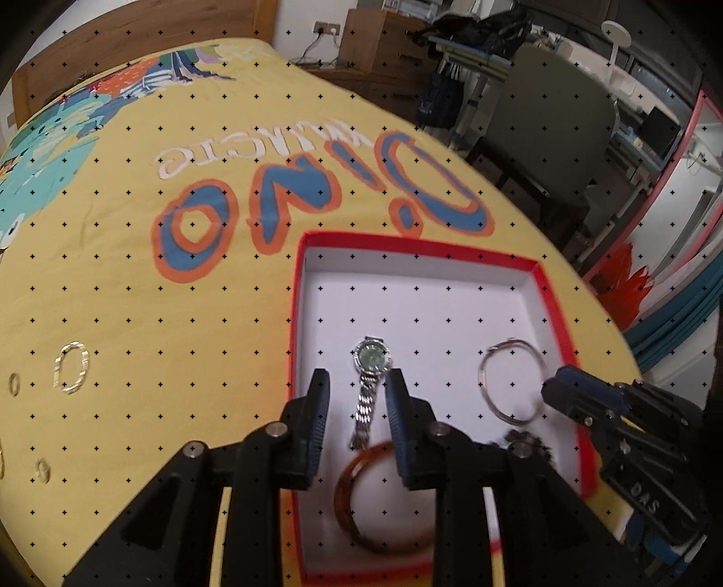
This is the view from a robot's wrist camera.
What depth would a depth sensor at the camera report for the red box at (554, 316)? 187 mm
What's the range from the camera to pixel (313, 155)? 278 mm
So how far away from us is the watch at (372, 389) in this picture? 161 mm
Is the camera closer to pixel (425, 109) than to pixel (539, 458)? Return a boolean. false
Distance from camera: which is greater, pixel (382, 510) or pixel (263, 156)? pixel (263, 156)
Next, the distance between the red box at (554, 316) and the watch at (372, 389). 161 mm
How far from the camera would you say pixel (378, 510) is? 123 mm
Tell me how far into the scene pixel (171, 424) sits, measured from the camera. 122 mm
